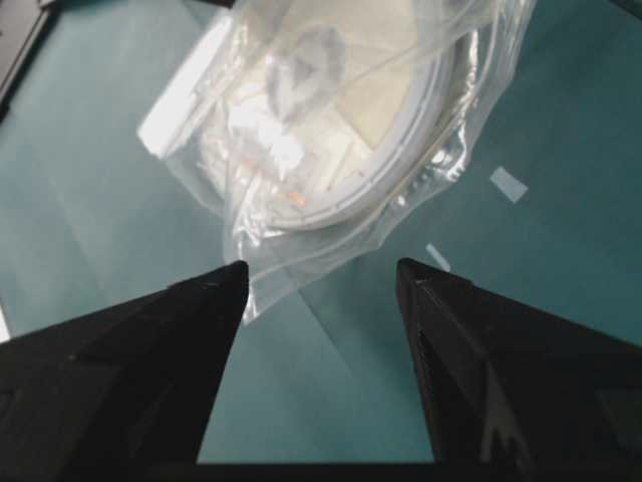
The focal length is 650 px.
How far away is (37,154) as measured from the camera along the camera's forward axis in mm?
542

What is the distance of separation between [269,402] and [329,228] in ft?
0.324

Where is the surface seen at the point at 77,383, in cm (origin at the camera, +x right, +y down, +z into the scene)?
(-3.0, 1.7, 8.2)

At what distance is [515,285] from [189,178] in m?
0.224

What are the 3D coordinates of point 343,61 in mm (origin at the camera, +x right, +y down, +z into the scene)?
(14, -99, 344)

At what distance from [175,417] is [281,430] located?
0.229m

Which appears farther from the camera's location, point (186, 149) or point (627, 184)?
point (186, 149)

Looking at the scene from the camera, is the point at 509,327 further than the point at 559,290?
No

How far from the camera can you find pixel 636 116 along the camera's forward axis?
9.81 inches

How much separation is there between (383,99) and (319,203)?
6.2cm

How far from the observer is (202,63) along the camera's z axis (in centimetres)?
41.8

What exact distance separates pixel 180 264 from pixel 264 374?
0.098m

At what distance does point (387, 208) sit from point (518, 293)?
0.253 ft

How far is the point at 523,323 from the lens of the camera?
0.323 feet

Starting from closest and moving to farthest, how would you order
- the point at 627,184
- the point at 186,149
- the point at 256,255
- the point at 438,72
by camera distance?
the point at 627,184 → the point at 438,72 → the point at 256,255 → the point at 186,149

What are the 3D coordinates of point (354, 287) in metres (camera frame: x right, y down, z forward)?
(0.019, 0.019, 0.323)

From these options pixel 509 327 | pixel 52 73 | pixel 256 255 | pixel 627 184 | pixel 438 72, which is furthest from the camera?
pixel 52 73

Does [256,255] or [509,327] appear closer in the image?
[509,327]

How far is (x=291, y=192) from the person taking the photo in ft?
1.164

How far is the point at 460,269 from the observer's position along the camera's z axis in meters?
0.288

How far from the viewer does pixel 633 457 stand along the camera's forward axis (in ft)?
0.249

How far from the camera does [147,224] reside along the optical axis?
1.426 feet

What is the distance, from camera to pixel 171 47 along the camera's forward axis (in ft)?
1.452
